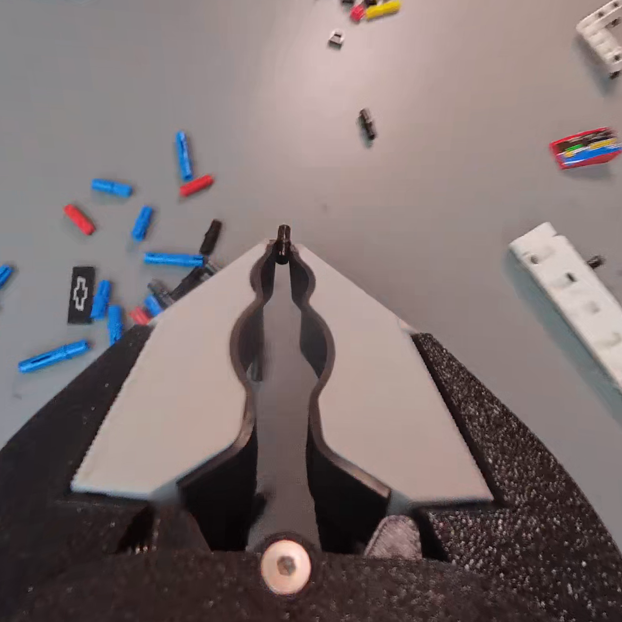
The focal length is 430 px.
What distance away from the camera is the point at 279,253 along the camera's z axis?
14.4cm

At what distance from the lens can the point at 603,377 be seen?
0.674 ft

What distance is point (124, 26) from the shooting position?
0.670ft

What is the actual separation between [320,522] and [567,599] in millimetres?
117

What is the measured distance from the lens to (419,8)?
0.821ft

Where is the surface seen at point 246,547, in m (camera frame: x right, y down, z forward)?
(-0.024, 0.084, 0.155)

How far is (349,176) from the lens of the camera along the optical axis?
0.682 ft

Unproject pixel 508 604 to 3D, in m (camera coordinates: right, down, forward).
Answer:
(0.022, 0.033, 0.052)

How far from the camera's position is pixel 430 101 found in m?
0.232

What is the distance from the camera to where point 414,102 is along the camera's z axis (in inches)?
9.02

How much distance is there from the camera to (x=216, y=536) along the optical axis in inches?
5.99

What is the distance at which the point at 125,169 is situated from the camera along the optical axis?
18.4 centimetres

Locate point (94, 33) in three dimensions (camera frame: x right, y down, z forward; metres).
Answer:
(-0.109, -0.139, 0.199)
